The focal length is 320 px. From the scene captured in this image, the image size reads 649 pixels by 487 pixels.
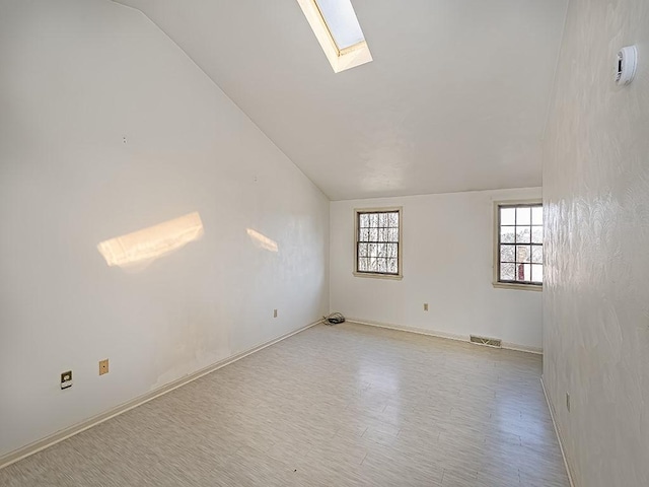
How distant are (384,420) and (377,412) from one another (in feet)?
0.43

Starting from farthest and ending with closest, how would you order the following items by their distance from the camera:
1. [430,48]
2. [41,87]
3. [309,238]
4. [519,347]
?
[309,238] > [519,347] > [430,48] > [41,87]

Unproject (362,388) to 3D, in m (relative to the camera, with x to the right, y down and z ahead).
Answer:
(0.36, 1.38, 3.04)

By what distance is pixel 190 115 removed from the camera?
10.4 feet

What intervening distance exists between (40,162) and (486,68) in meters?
3.50

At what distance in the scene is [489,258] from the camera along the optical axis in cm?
437

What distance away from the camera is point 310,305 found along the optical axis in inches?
204

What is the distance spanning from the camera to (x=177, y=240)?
308 cm

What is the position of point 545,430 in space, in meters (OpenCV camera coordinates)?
(1.63, 1.38, 2.36)

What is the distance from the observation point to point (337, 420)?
8.17ft

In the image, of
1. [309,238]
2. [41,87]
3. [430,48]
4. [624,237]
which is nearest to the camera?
[624,237]

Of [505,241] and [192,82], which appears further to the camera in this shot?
[505,241]

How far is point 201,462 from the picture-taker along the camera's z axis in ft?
6.63

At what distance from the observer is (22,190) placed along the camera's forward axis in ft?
6.85

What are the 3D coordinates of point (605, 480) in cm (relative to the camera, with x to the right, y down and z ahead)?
(110, 93, 125)

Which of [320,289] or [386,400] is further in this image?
[320,289]

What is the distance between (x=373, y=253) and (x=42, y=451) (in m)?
4.44

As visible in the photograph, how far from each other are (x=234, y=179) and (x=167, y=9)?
5.31 feet

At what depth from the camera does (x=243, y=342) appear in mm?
3854

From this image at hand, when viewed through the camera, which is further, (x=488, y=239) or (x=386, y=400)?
(x=488, y=239)

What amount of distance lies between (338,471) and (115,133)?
9.71ft

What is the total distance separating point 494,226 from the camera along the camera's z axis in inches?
171

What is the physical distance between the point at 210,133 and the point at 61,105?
4.35 feet
